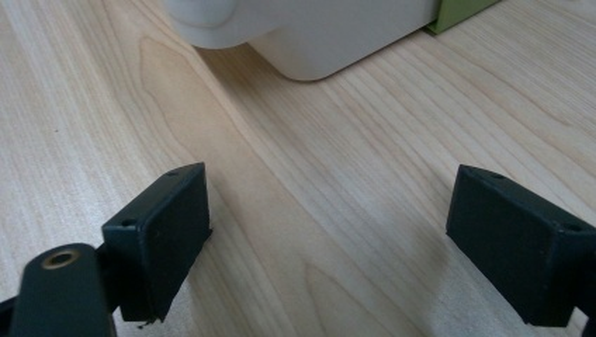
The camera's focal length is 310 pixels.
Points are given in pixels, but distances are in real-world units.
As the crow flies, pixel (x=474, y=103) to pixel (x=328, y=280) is 10.2 centimetres.
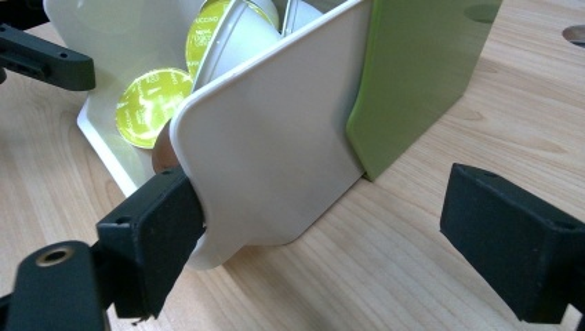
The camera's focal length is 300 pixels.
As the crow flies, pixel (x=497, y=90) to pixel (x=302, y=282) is 21.3 centimetres.
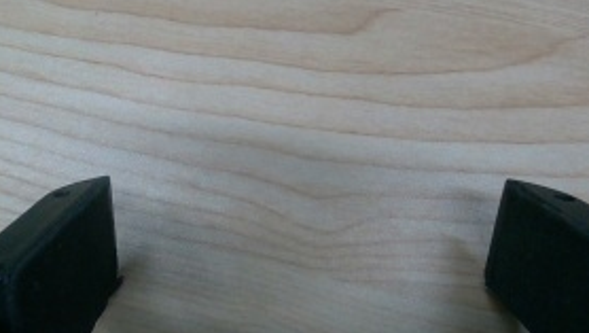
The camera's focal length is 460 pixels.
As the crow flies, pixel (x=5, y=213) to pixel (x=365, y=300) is 8.5 centimetres.
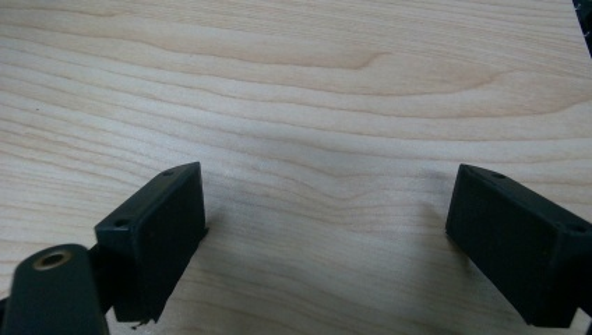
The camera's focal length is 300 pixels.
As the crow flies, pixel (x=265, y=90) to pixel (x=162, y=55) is 5.3 centimetres.
